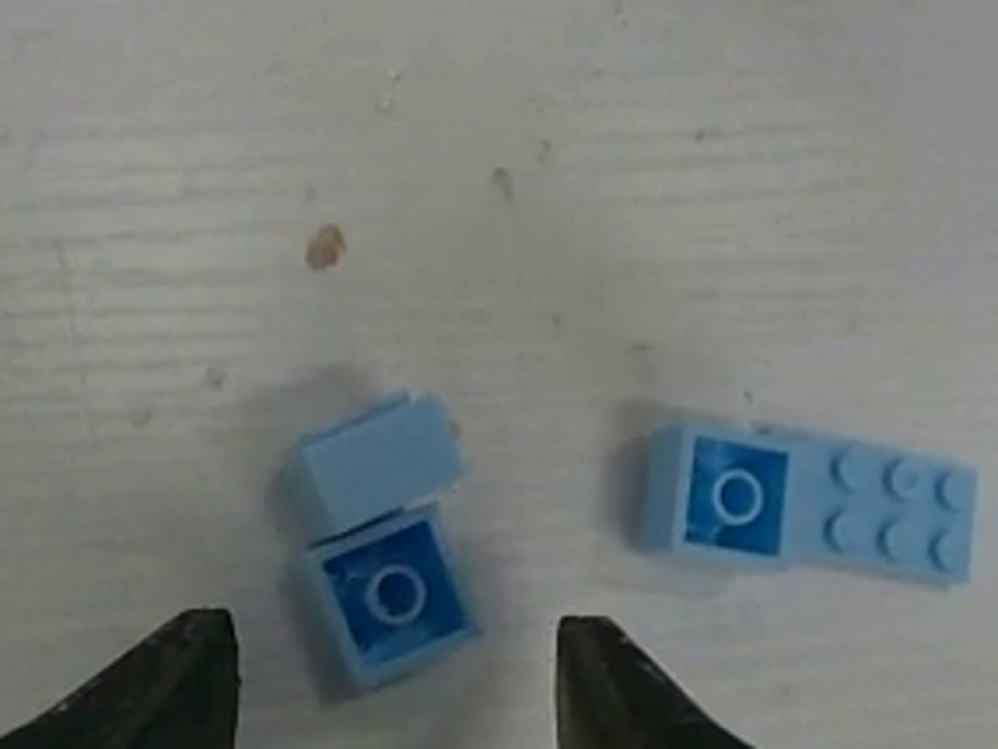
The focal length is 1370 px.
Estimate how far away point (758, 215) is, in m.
0.18
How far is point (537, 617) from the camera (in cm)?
16.7
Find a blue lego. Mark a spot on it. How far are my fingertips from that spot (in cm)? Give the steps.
Where the fingertips would meet: at (412, 645), depth ≈ 14.9 cm
Blue lego: at (383, 596), depth ≈ 15.4 cm
Forward = object depth - fingertip depth = 15.4 - 14.9 = 0.5 cm
Right of the fingertips ≈ -0.3 cm
Down from the fingertips ≈ -0.5 cm
Distance = √(forward² + right² + down²) = √(0.5² + (-0.3)² + (-0.5)²) = 0.8 cm
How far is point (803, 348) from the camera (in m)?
0.18
